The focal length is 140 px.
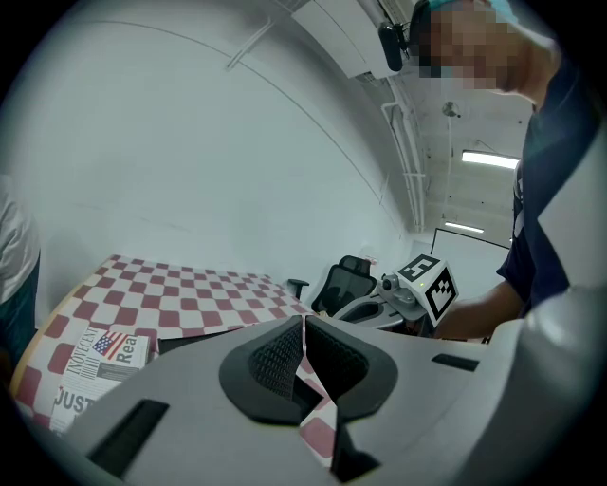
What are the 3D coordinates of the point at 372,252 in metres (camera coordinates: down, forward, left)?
(0.157, 2.151, -1.103)

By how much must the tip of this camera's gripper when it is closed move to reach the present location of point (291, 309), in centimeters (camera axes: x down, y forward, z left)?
(27.3, 55.2, 6.3)

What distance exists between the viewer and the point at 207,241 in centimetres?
75.2

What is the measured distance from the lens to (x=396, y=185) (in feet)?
8.376

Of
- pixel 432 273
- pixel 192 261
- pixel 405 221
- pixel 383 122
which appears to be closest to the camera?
pixel 432 273

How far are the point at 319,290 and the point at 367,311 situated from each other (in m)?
1.444

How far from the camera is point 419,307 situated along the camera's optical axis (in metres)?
0.140

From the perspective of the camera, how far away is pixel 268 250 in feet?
3.446

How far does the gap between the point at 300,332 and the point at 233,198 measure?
888 millimetres

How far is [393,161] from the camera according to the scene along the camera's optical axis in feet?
7.360

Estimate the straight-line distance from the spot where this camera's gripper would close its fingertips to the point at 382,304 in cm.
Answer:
13.9

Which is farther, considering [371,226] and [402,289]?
[371,226]

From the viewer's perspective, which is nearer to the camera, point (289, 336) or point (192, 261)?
point (289, 336)

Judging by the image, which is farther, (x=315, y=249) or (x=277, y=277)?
(x=315, y=249)

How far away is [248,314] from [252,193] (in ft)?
2.345

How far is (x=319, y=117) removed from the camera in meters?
1.039

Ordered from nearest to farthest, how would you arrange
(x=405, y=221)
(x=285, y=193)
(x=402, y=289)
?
(x=402, y=289), (x=285, y=193), (x=405, y=221)

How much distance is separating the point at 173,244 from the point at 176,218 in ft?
0.464

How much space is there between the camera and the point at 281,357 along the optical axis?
7.4 centimetres

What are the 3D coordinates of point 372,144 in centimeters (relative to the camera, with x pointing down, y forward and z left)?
(-139.0, 167.7, -97.7)

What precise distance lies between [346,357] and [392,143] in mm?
3251

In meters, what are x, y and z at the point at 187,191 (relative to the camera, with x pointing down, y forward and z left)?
(-0.277, 0.619, 0.617)

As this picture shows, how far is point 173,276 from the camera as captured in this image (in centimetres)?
53.7

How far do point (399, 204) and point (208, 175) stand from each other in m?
3.556

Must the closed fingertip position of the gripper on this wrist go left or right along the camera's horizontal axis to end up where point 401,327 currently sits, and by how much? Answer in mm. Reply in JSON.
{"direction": "right", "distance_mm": 117}

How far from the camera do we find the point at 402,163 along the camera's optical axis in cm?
179.0

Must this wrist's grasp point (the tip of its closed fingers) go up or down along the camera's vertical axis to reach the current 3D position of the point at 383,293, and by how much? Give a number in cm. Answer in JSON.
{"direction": "down", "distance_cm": 2.7}
